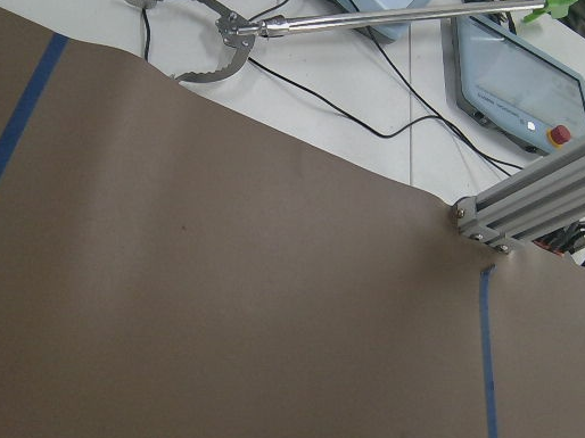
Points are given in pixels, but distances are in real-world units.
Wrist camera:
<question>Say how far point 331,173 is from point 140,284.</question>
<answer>about 19.4 cm</answer>
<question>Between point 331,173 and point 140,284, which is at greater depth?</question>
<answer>point 331,173</answer>
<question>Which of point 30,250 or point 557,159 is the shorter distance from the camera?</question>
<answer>point 30,250</answer>
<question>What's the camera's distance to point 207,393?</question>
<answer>about 32.2 cm</answer>
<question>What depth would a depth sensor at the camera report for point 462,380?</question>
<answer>about 42.7 cm</answer>
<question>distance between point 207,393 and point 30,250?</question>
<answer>about 13.5 cm</answer>
